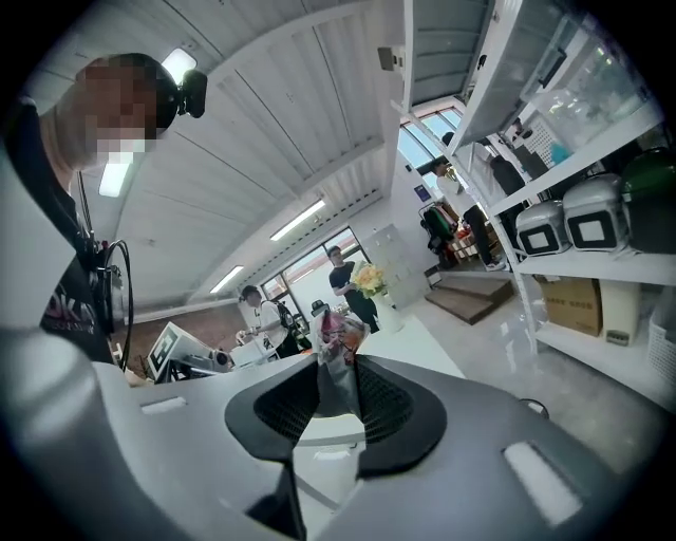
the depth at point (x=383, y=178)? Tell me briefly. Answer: Depth: 3.04 metres.
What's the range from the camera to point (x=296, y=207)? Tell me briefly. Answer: Close to 2.85 metres.
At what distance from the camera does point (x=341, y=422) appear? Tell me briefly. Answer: About 0.31 metres from the camera.
